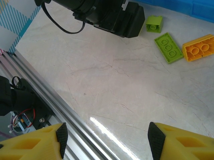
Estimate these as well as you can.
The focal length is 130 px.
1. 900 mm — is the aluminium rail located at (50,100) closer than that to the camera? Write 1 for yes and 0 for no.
1
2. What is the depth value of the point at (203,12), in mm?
It's 236 mm away.
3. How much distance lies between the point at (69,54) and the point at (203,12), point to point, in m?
It comes to 0.335 m.
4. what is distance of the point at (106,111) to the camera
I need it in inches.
Maybe 12.0 in.
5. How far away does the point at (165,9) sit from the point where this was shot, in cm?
Somewhere near 30.5 cm.
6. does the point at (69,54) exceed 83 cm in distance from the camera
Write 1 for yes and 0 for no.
0
